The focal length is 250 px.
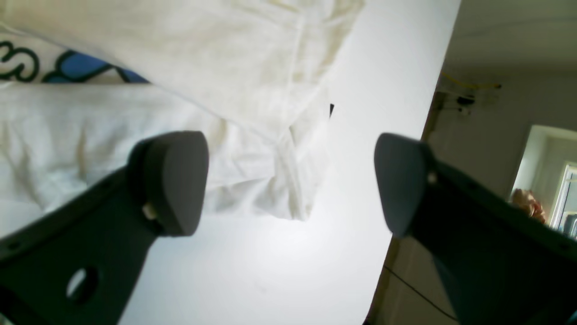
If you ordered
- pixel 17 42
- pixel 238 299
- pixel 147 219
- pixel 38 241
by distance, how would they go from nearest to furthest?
pixel 38 241, pixel 147 219, pixel 17 42, pixel 238 299

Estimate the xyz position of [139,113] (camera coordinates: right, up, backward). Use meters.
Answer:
(-0.104, 0.034, -0.171)

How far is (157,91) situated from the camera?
0.572 feet

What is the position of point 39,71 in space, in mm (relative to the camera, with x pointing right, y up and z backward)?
(-156, 57, -151)

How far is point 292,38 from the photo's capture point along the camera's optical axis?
217 mm

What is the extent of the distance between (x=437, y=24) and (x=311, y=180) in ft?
0.85

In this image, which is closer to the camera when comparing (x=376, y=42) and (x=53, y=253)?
(x=53, y=253)

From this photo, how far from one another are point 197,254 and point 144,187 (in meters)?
0.18

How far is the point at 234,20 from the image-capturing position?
19.4cm

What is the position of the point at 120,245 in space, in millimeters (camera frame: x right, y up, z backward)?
(-43, -21, -63)

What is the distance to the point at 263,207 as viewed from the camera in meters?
0.23

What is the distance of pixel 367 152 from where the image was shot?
0.30 meters

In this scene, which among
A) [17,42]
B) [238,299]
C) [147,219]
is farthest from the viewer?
[238,299]

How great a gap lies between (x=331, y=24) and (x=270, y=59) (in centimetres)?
7.3

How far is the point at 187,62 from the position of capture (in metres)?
0.18

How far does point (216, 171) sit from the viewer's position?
0.667 feet

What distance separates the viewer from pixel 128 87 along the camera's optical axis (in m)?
0.17

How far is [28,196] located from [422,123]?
39.3cm

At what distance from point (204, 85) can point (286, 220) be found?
0.499ft

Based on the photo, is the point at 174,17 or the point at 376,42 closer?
the point at 174,17

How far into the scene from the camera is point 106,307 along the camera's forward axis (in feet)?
0.20

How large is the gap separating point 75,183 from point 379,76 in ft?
0.97
